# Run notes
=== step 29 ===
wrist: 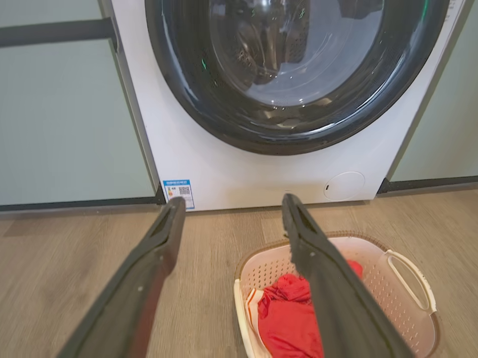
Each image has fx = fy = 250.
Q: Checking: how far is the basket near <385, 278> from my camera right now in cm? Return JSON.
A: {"answer_cm": 45}
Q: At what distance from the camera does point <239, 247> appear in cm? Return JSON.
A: {"answer_cm": 64}
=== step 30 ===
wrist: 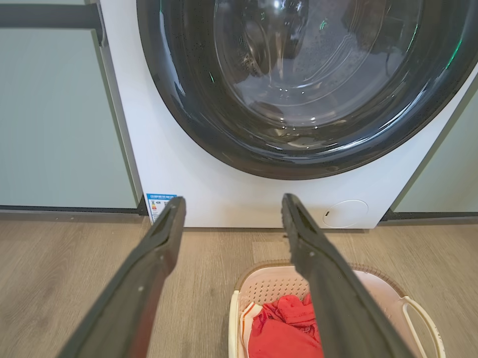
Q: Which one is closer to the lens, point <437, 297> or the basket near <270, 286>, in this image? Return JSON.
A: {"answer": "basket near <270, 286>"}
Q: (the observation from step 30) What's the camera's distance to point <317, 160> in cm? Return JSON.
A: {"answer_cm": 45}
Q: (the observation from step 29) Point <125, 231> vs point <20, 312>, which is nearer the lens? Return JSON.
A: {"answer": "point <20, 312>"}
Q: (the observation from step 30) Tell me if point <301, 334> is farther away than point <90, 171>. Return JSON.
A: {"answer": false}
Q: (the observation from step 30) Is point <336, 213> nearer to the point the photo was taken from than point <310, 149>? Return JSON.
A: {"answer": false}
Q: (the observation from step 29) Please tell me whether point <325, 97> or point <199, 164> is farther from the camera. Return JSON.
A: {"answer": "point <199, 164>"}
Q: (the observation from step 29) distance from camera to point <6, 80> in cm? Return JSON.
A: {"answer_cm": 43}
